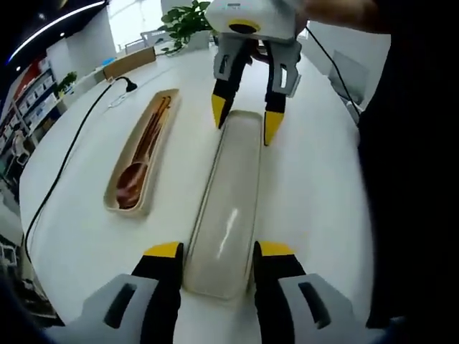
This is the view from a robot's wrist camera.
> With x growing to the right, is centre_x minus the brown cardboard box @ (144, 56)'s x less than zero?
No
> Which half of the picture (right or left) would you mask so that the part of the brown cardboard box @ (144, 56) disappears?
Left
